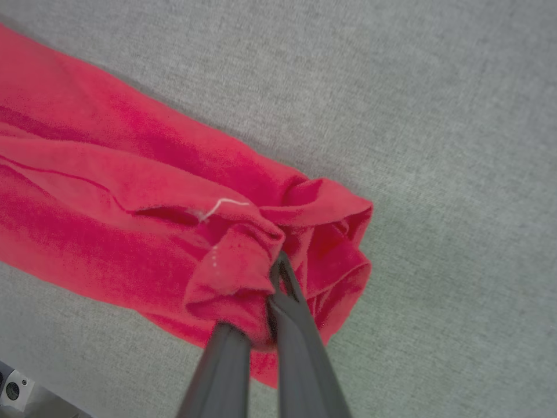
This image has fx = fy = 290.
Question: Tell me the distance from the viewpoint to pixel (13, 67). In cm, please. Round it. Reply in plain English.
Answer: Pixel (13, 67) is at a depth of 15 cm.

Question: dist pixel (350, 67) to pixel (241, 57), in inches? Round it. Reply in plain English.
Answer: The distance of pixel (350, 67) from pixel (241, 57) is about 2 in.

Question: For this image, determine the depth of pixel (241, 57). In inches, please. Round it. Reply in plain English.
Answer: From where the picture was taken, pixel (241, 57) is about 6 in away.

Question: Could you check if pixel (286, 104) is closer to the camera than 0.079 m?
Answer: no

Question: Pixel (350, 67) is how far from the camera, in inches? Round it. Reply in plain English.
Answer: In camera coordinates, pixel (350, 67) has a depth of 6 in.

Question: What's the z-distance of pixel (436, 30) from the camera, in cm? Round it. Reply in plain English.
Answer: In camera coordinates, pixel (436, 30) has a depth of 15 cm.

